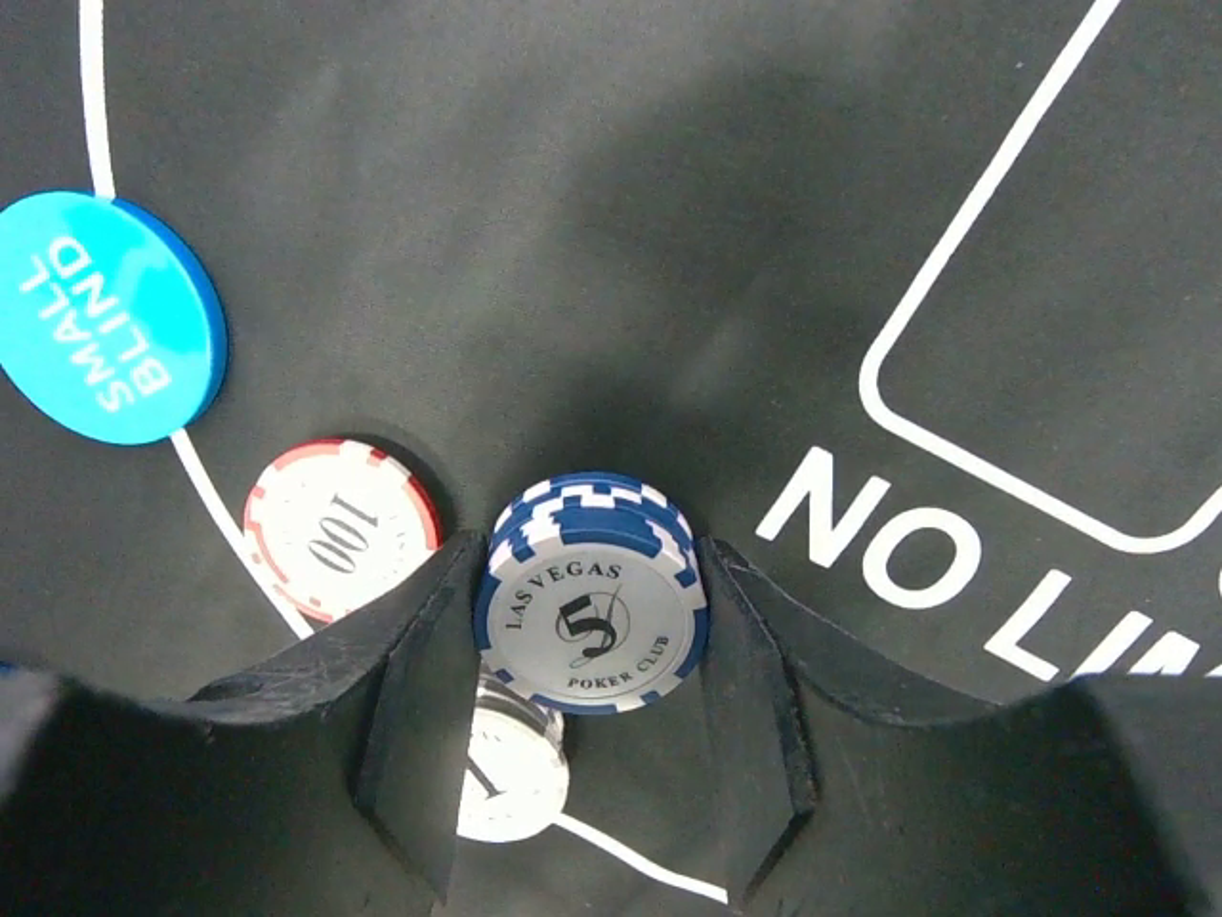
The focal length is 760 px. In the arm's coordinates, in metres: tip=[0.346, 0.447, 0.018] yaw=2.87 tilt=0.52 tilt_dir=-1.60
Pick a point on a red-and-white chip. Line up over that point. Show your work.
Red-and-white chip: at (340, 524)
Going straight down, the gripper lands at: (592, 550)
Error right in the picture: about -0.052 m
Error up in the picture: about 0.003 m
Picture right, in the arm's axes = (cos(yaw), sin(yaw)) = (cos(2.87), sin(2.87)) = (-0.963, 0.268)
Picture up, in the arm's axes = (-sin(yaw), cos(yaw)) = (-0.268, -0.963)
Move = error right * picture right + error up * picture up = -0.052 * (-0.963, 0.268) + 0.003 * (-0.268, -0.963) = (0.049, -0.017) m
Goal = tip + move = (0.346, 0.447) + (0.049, -0.017) = (0.395, 0.430) m
Length of the move = sqrt(0.049^2 + (-0.017)^2) = 0.052 m
Lined up before moving (within 0.02 m)? 0.052 >= 0.02, so no
